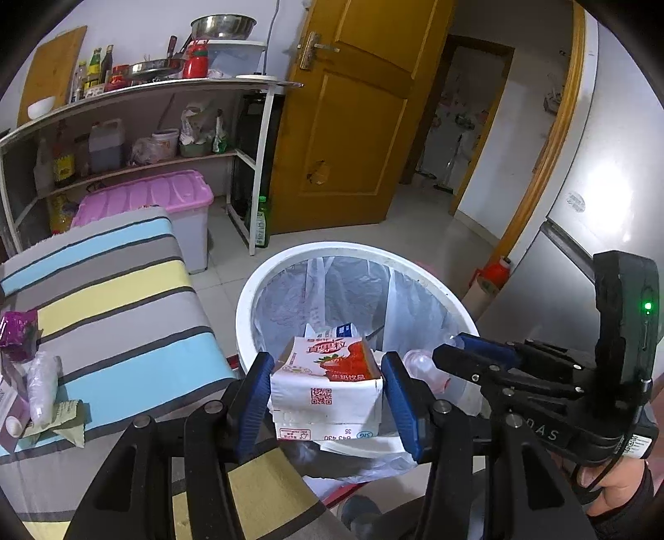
Give the pixel coordinates of the trash bin.
Answer:
(x=266, y=291)
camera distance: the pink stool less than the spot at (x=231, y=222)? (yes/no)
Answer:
not found
Camera distance of the spot at (x=124, y=184)?
Answer:
28.1 inches
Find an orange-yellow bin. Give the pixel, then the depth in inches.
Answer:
not in frame
ok so the spot at (x=530, y=362) and the spot at (x=260, y=257), which one is further away from the camera in this shot
Answer:
the spot at (x=260, y=257)
At which pixel can you see a strawberry milk carton, and how far away, in inches?
Answer:
(x=326, y=389), 4.0 inches
